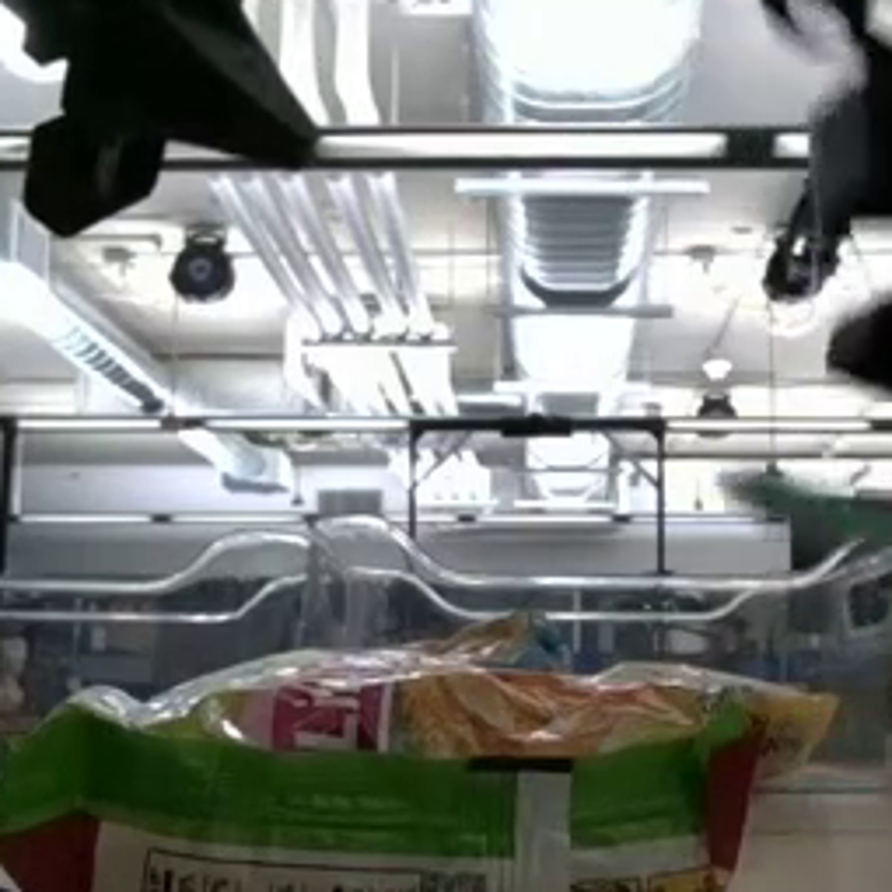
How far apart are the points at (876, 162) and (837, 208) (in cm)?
3.3
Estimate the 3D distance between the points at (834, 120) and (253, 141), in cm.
22.0
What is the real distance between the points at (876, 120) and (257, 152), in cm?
23.7
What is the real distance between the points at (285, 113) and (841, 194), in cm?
21.2
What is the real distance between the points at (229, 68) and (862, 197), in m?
0.229
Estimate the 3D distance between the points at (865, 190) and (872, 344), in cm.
7.2
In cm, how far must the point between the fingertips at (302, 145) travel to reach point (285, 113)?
1.4
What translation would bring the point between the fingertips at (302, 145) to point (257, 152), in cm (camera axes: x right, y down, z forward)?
-1.7, 0.3, -0.1
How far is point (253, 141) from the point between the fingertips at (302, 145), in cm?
1.8
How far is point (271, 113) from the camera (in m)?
0.410
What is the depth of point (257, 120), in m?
0.429
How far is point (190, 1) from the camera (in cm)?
41.0
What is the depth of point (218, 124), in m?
0.419
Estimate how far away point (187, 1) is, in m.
0.409
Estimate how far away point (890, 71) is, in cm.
28.3
